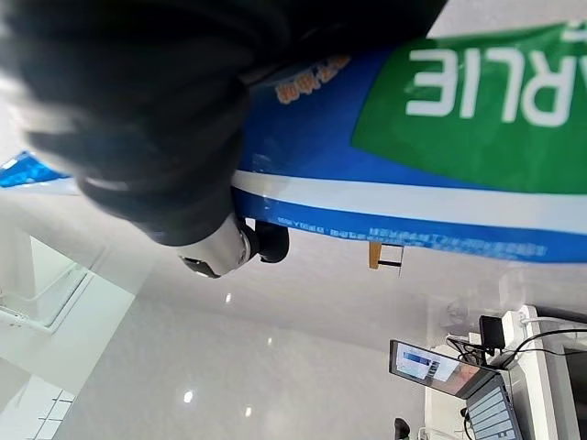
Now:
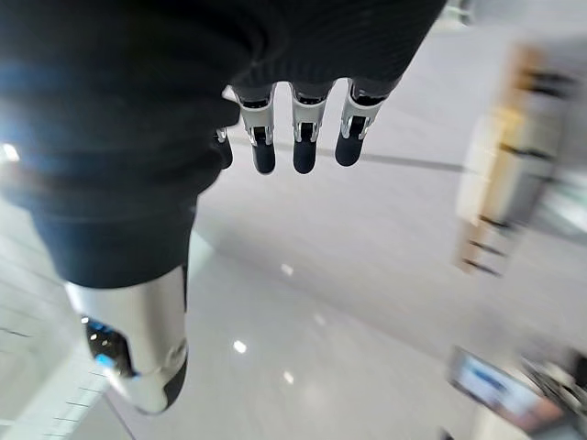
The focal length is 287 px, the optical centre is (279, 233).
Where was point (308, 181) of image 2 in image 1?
hidden
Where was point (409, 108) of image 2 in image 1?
hidden
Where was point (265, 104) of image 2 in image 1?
moved
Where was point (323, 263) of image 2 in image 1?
[254, 285]
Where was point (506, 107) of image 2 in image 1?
hidden
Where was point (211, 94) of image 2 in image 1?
on the gripper
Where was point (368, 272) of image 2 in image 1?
[298, 285]
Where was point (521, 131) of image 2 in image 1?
hidden
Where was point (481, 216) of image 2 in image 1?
hidden
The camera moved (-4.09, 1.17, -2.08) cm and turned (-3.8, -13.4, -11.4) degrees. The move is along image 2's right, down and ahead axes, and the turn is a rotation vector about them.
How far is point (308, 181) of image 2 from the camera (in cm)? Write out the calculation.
Same point in image 1: hidden, so can't triangulate
Estimated depth ~ 78.7 cm
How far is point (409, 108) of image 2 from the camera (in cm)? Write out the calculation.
Same point in image 1: hidden, so can't triangulate
Estimated depth ~ 45.2 cm
